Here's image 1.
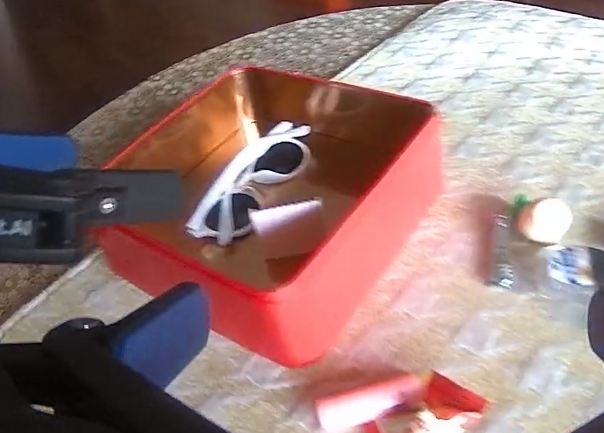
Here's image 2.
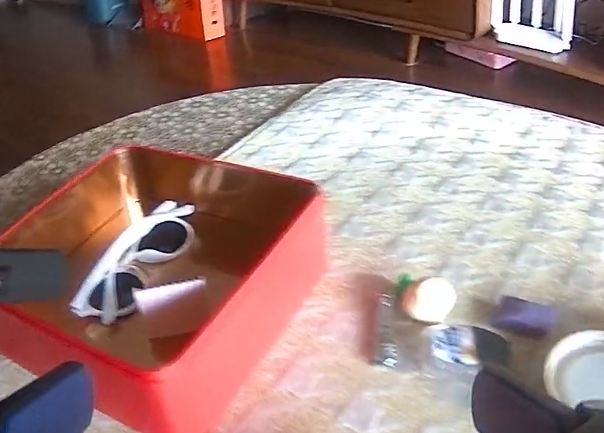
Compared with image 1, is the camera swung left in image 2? no
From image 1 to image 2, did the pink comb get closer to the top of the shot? no
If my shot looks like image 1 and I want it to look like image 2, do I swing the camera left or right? right
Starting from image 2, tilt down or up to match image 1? down
